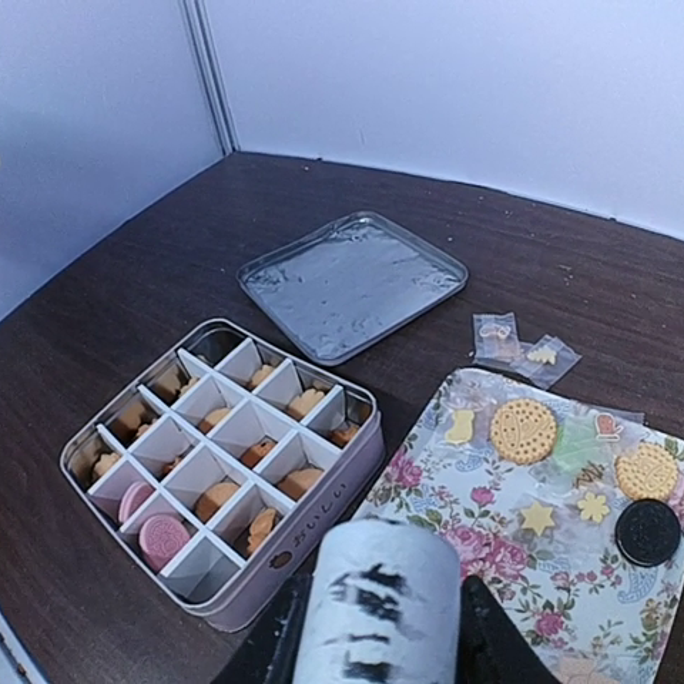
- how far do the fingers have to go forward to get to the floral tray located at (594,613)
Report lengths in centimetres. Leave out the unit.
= 9.1
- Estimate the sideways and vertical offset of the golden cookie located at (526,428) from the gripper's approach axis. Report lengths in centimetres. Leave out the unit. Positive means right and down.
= [+10.3, +10.1]
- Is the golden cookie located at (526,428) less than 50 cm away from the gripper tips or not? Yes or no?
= Yes
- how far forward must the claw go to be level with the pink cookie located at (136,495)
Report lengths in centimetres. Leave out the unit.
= 15.7
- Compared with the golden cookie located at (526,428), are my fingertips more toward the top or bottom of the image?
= Bottom
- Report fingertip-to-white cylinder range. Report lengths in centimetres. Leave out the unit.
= 3.7
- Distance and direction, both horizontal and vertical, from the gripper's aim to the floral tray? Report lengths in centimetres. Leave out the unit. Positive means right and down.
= [+13.0, +16.2]
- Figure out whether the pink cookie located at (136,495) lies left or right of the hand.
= left
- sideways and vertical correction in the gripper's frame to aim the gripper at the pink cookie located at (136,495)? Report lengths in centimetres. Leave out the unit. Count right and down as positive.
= [-16.4, +12.4]
